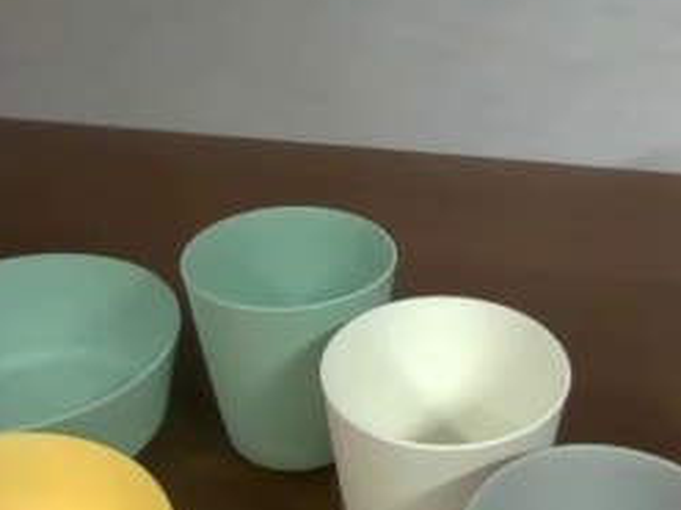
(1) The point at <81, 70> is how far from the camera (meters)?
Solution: 0.664 m
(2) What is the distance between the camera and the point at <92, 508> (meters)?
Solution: 0.302 m
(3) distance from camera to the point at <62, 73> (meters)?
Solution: 0.669 m
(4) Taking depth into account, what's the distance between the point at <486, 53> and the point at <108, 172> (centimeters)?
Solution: 25.9 cm
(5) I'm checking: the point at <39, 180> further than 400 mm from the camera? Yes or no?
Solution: Yes
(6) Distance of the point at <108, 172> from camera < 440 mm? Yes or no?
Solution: No
